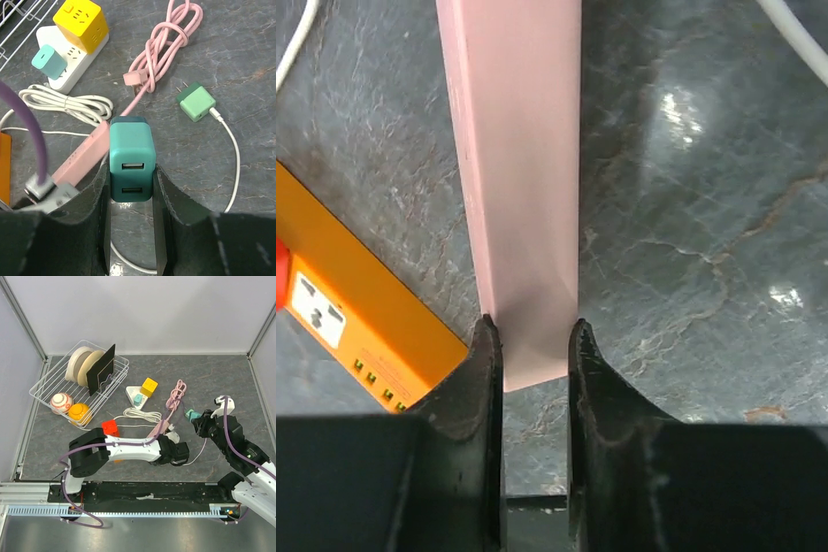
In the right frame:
Query: Estimate how far the point at (384,143) lies from the pink strip @ (518,173) in the physical scene. I need it in centimeters.
Result: Roughly 10.2 cm in a straight line.
Query: Find the distance between the point at (710,473) and the point at (546,144). I need it in centimeters.
Result: About 9.0 cm.
Query: distance camera the pink strip @ (518,173)
I need it in centimeters.
Result: The depth is 11.4 cm.
